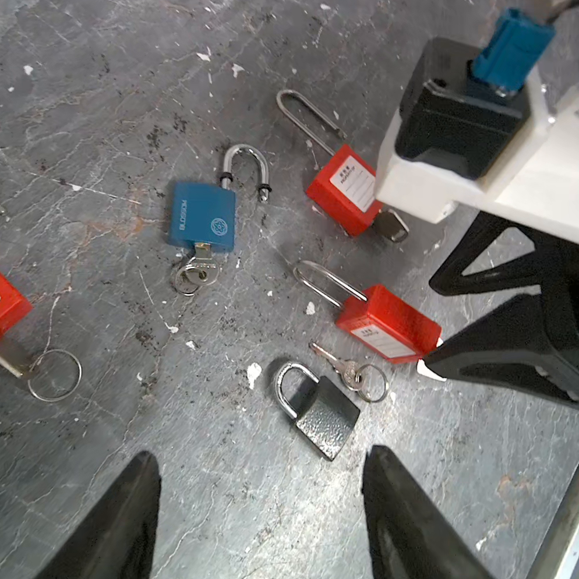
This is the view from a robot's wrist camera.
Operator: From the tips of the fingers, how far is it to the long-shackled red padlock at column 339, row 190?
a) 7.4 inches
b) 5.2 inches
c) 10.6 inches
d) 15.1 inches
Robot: a) 7.4 inches
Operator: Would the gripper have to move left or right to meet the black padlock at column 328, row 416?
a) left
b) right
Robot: b) right
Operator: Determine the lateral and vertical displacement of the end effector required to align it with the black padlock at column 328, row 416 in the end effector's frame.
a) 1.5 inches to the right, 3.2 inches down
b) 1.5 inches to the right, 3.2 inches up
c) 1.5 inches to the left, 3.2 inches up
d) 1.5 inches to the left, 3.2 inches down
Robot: a) 1.5 inches to the right, 3.2 inches down
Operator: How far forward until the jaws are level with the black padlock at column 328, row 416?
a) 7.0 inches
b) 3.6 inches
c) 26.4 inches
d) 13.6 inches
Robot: b) 3.6 inches
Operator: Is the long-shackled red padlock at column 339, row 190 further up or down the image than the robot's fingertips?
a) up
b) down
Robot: a) up
